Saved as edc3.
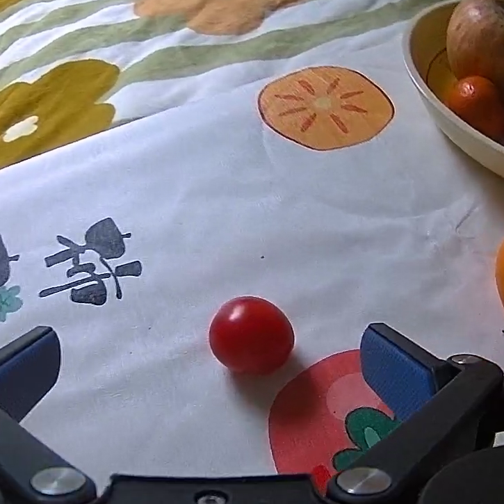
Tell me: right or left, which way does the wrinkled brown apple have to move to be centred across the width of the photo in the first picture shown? left
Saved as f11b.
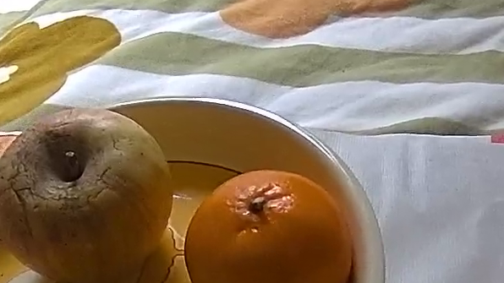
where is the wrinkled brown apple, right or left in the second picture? left
